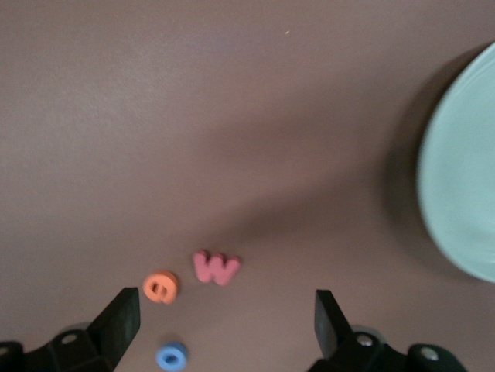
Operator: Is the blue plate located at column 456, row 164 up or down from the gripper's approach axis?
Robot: The gripper should go up.
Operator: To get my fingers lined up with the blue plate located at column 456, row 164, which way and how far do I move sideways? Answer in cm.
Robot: About 17.0 centimeters right.
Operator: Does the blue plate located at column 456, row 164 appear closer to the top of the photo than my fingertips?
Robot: Yes.
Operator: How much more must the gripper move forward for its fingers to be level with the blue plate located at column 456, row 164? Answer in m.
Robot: That'd be 0.070 meters.
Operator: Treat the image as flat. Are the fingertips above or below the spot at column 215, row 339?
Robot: The fingertips appear above the spot at column 215, row 339 in the image.
